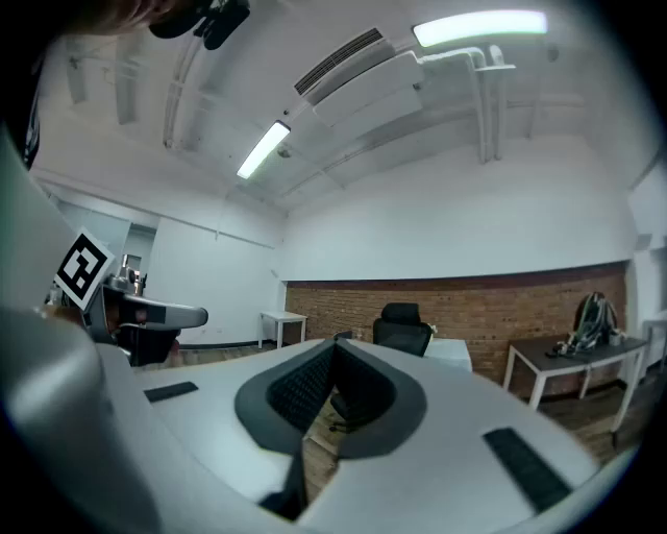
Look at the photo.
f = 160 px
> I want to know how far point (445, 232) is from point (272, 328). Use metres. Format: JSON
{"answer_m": 3.36}
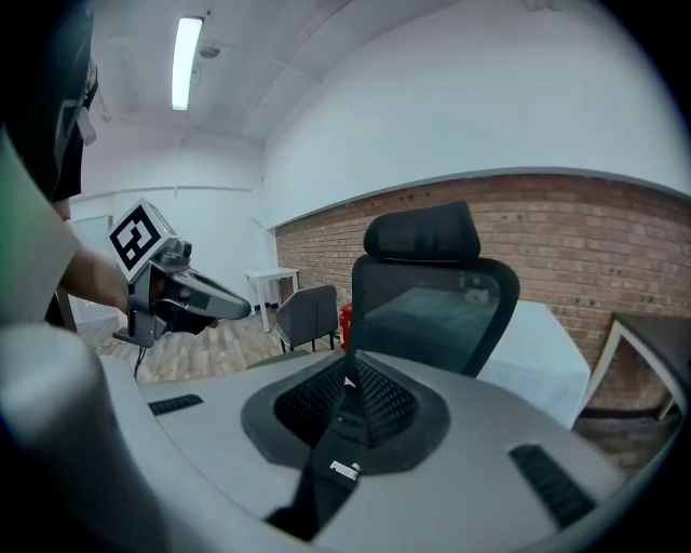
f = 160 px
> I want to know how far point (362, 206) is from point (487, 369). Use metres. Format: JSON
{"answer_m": 1.27}
